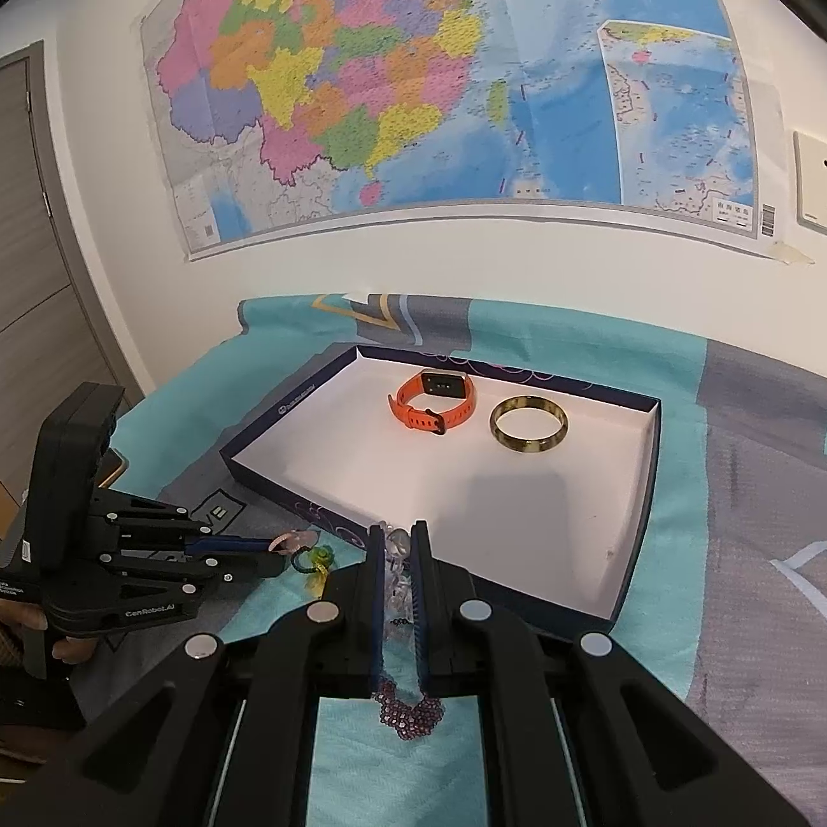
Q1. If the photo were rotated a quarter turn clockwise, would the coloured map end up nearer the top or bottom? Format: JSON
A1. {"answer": "bottom"}

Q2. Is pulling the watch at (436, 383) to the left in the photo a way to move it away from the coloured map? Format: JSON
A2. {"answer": "yes"}

